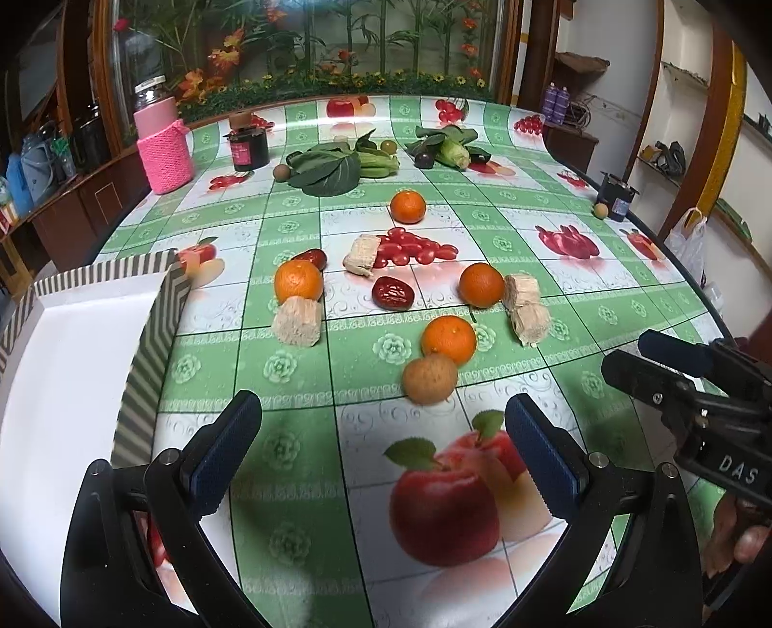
From the camera's angle, does the brown fruit at [430, 378] head right if it's pushed away from the dark jar at [247, 140]? -> yes
After rotating this photo by 180 degrees, is the brown fruit at [430, 378] to the left or right of the dark jar at [247, 140]? -> left
In photo terms, if a rope tied to the pink knit-covered jar at [167, 162] is pulled leftwards, does the pink knit-covered jar at [167, 162] move toward the centre or away from the centre? -> away from the centre
On a crowded shelf, which would be harder to squeeze into a gap, the dark jar at [247, 140] or the brown fruit at [430, 378]? -> the dark jar
Which of the brown fruit at [430, 378] or the dark jar at [247, 140] would throw a shadow covering less area if both stood equally far from a single light? -> the brown fruit
Is the sign of range_to(the pink knit-covered jar at [167, 162]) minus range_to(the brown fruit at [430, 378]) positive or negative? -> positive
